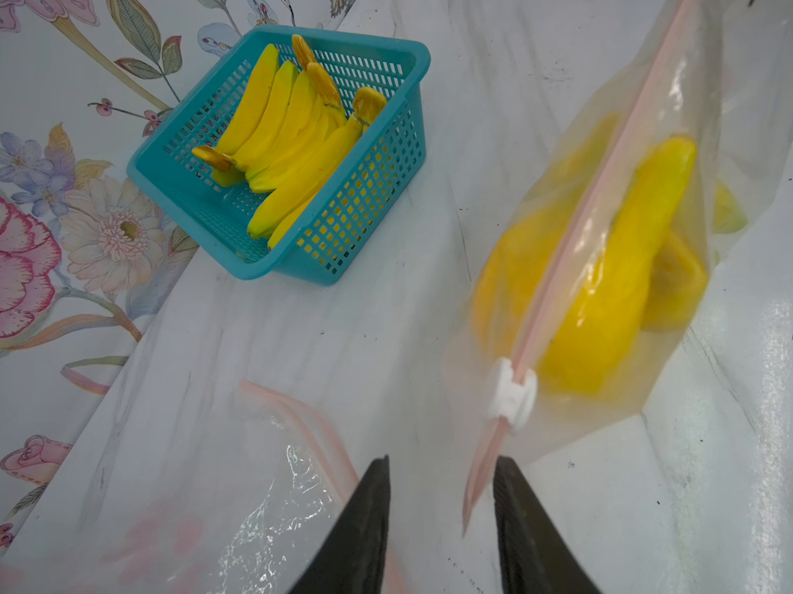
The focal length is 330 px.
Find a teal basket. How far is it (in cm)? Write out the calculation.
Position in the image: (319, 246)
Edges: (206, 250), (392, 39)
Span in pixels = sqrt((392 - 206)^2 + (250 - 39)^2) = 281 px
Physical span: about 26.0 cm
Distance = focal length * physical span / span in pixels = 330 * 26.0 / 281 = 30.5 cm
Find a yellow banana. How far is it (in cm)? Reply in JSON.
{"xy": [250, 110], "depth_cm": 44.6}
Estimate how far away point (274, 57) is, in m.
0.437
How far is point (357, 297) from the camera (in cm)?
35.2
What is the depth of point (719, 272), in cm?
25.3
